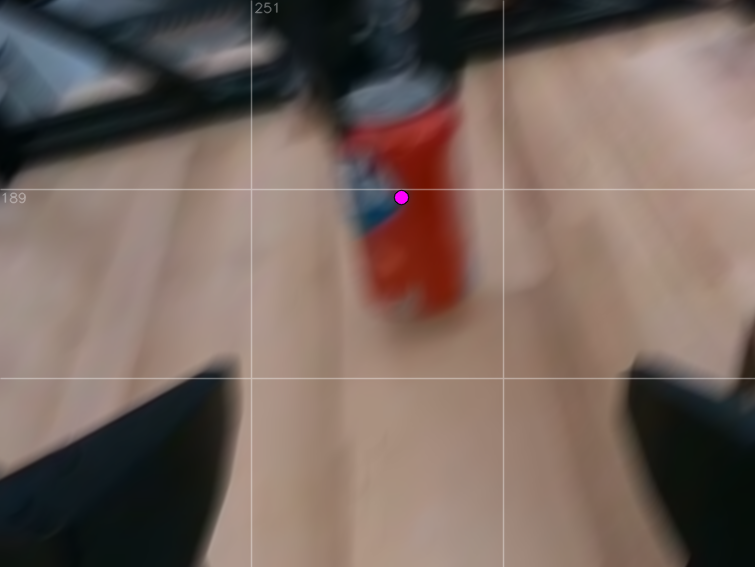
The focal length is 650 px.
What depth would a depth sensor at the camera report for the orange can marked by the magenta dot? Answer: 32.7 centimetres.
